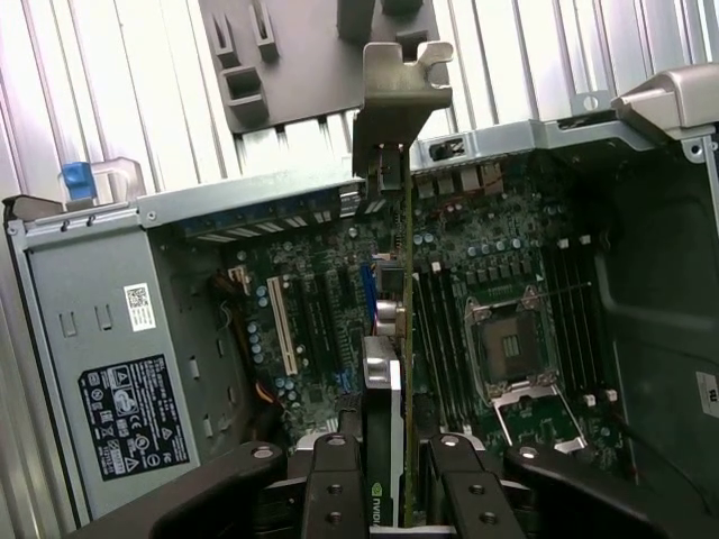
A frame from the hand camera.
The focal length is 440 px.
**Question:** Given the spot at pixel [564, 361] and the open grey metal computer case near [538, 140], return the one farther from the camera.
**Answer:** The spot at pixel [564, 361].

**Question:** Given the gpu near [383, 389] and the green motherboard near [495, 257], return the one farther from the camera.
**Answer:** The green motherboard.

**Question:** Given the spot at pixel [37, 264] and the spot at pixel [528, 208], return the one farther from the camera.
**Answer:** The spot at pixel [528, 208].

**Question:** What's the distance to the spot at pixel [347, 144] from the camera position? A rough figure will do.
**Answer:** 41 centimeters.

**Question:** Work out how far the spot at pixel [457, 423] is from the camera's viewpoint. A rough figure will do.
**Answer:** 40 centimeters.

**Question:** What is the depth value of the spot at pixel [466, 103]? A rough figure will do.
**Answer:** 41 centimeters.

